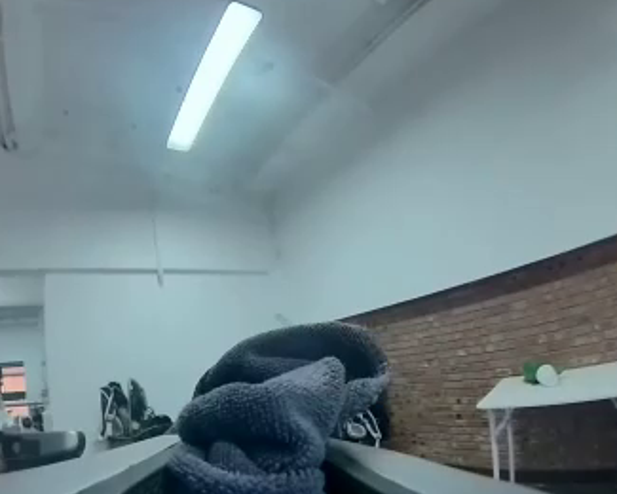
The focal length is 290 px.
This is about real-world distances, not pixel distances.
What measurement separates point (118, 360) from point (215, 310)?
1058 mm

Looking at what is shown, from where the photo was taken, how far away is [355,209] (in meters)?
2.724

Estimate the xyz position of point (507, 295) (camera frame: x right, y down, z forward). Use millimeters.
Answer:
(1387, 283, 1846)

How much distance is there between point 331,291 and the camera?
9.378ft

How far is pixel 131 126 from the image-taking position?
242.4 centimetres

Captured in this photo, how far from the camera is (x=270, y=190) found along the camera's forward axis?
141.45 inches

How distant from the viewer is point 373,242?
8.391ft

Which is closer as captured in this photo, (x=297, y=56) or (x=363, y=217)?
(x=297, y=56)

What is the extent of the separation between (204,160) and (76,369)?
2410 mm

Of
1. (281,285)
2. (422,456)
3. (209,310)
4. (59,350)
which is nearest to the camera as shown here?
(59,350)

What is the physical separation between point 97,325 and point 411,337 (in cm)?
272.1

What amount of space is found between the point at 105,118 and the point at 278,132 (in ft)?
5.474

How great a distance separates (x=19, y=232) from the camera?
70.71 inches

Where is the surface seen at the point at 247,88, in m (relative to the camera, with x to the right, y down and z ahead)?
(-0.457, -1.339, 2.277)

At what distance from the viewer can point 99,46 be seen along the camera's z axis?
1.642 metres

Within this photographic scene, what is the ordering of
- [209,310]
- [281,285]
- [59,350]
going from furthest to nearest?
[281,285], [209,310], [59,350]

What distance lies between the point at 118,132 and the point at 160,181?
0.671m

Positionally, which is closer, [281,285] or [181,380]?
[181,380]

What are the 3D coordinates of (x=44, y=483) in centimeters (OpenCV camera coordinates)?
(-6.6, 6.0, 3.8)

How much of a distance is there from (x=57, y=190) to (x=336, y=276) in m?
2.865

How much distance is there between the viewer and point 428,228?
220.1 centimetres

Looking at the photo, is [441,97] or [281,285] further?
[281,285]

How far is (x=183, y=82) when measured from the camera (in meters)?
2.211
